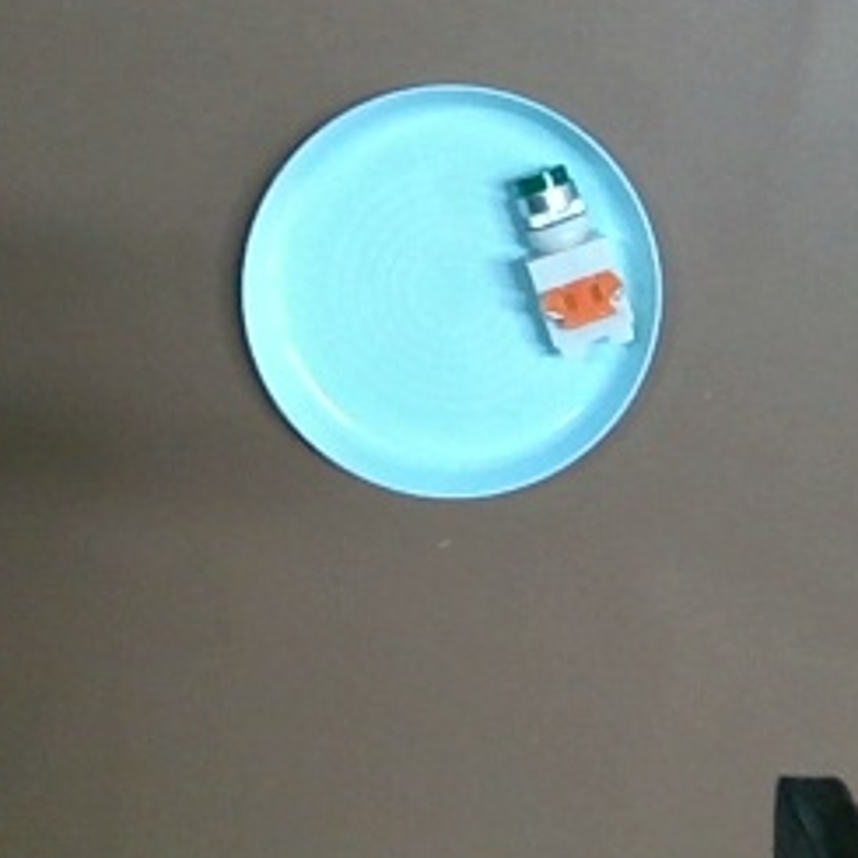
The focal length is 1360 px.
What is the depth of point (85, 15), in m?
0.59
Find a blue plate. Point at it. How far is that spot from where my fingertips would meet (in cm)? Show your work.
Where the fingertips would meet: pixel (382, 815), depth ≈ 16.4 cm
Blue plate: pixel (397, 341), depth ≈ 61.2 cm
Ahead = object depth - fingertip depth = 61.2 - 16.4 = 44.8 cm
Right of the fingertips ≈ -2.1 cm
Down from the fingertips ≈ -4.5 cm
Distance = √(ahead² + right² + down²) = √(44.8² + (-2.1)² + (-4.5)²) = 45.1 cm
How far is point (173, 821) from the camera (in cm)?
66.2
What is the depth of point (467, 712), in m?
0.65
